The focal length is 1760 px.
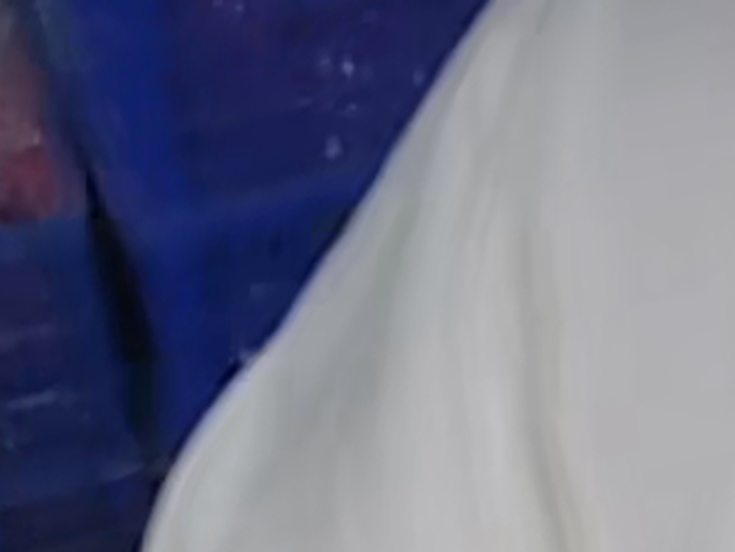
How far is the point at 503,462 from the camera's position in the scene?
9.29 inches

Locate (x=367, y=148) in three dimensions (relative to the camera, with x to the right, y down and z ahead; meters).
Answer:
(0.000, -0.087, 1.199)

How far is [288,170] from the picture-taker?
1.190m

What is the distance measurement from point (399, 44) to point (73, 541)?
536 millimetres

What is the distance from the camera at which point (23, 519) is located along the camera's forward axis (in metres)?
1.409

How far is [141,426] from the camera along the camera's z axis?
4.460 feet

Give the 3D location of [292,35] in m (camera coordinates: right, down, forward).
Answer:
(-0.048, -0.155, 1.129)

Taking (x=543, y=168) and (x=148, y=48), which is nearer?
(x=543, y=168)

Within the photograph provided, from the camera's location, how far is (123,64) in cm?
109.8

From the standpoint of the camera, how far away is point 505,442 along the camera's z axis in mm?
234

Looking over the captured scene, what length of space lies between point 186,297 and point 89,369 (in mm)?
104

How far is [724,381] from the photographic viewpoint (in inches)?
8.27

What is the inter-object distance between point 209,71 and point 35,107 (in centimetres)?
25.5

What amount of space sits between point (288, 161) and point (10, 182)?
225 millimetres

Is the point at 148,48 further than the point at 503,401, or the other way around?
the point at 148,48

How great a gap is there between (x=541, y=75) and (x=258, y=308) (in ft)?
3.496

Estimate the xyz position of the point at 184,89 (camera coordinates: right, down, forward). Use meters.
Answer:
(-0.118, -0.120, 1.121)

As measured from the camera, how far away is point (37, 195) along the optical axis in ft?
4.153

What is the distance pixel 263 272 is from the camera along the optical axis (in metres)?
1.257

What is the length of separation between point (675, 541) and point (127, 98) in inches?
36.66
